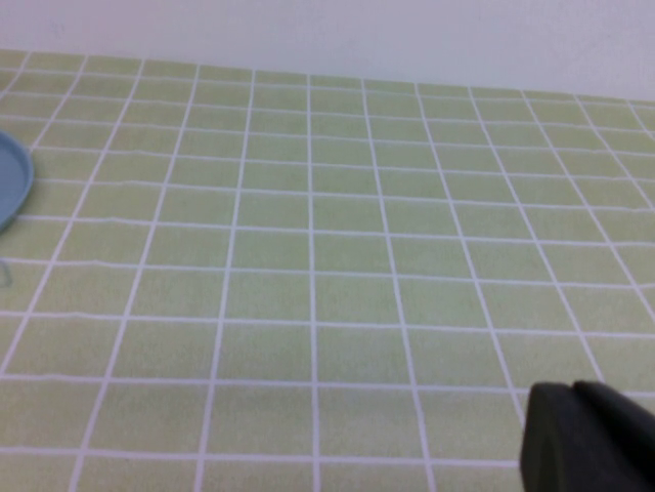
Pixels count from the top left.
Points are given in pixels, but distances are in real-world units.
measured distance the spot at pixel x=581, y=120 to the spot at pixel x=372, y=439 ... 39cm
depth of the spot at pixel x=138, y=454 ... 27cm
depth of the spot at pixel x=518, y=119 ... 54cm
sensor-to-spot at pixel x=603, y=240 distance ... 42cm
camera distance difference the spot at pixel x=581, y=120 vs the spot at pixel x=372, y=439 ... 27cm
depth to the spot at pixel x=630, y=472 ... 8cm
